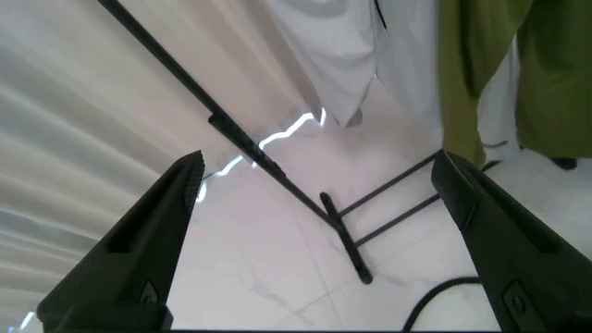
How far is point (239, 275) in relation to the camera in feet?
4.317

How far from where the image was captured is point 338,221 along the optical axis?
3.920ft

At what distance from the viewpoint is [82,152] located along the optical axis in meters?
1.284

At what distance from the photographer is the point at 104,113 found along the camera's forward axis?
1.227m

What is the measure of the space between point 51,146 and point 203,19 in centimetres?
80.7

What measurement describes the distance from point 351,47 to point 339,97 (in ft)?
0.551

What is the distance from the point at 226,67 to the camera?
129.6 cm

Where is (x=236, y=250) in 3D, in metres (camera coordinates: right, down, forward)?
(-0.266, 0.382, 1.395)

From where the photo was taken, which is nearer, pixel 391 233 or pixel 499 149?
pixel 499 149

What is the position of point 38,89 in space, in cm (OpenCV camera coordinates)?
(-92.4, -28.6, 107.6)

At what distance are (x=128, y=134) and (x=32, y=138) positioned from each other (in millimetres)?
330

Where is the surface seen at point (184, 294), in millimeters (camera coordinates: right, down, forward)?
(-509, 591, 1395)

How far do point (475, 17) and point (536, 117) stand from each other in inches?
10.60

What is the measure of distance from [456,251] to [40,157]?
1.614 m

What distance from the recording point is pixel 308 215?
1312mm

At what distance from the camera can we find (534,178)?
96.2cm

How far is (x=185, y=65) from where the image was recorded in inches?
48.56

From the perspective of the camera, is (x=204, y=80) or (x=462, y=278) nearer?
(x=462, y=278)

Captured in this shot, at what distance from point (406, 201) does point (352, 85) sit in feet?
1.940

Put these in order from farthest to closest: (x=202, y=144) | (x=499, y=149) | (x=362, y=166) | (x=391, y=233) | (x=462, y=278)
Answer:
1. (x=202, y=144)
2. (x=362, y=166)
3. (x=391, y=233)
4. (x=462, y=278)
5. (x=499, y=149)

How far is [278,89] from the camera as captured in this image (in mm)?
1456

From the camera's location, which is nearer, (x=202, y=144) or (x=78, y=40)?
(x=78, y=40)

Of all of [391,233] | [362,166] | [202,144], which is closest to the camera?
[391,233]
